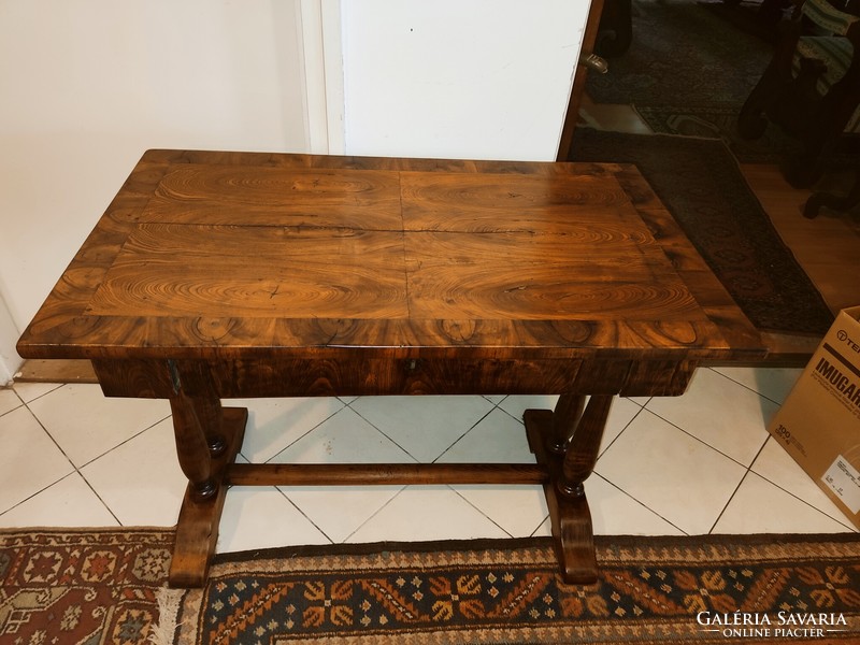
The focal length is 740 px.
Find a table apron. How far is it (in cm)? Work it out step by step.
Pixel: (389, 378)
Opposite edges: (97, 374), (690, 374)
Size in pixels = 690 - 97 = 593 px
Real size: about 104.3 cm
Distance from the camera = focal length * real size / size in pixels = 740 * 104.3 / 593 = 130.2 cm
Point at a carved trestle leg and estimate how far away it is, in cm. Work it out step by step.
Pixel: (201, 470)
Opposite edges: (195, 586), (203, 369)
Size in pixels = sqrt((203 - 195)^2 + (586 - 369)^2) = 217 px
Real size: about 48.8 cm
Distance from the camera = focal length * real size / size in pixels = 740 * 48.8 / 217 = 166.4 cm
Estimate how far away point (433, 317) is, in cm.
126.9
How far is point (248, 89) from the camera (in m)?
1.748
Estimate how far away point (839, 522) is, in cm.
190.0
